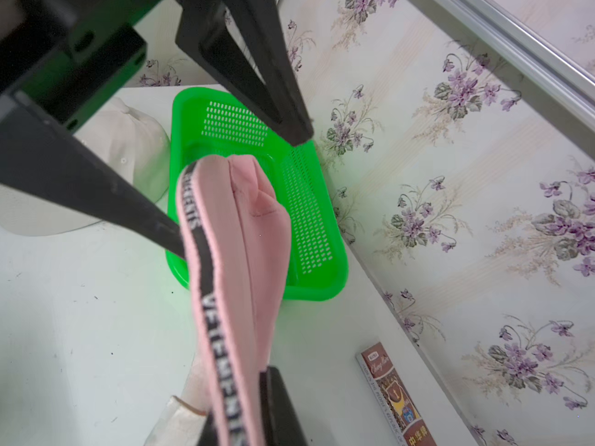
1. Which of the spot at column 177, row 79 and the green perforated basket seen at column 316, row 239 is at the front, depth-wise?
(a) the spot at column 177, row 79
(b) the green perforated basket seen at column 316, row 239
(b)
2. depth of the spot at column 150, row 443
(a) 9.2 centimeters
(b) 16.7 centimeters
(b)
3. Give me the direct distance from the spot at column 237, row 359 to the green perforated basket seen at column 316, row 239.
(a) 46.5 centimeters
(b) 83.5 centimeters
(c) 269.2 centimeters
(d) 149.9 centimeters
(a)
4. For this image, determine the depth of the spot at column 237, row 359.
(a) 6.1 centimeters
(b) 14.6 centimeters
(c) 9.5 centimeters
(a)
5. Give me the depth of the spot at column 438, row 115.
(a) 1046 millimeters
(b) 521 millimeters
(b)
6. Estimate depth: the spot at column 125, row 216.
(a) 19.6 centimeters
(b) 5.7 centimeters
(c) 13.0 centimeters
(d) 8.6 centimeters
(d)
